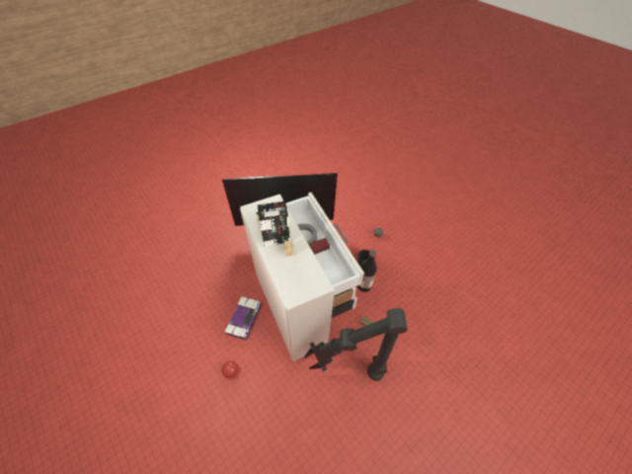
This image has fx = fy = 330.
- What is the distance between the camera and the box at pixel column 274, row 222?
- 1.10 metres
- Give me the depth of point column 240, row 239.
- 1.86 metres
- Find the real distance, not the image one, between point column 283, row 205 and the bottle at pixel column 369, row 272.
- 0.61 metres
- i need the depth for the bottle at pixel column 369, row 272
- 1.52 metres
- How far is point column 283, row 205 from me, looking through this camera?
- 1.10 metres
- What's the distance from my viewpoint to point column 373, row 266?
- 1.51 metres
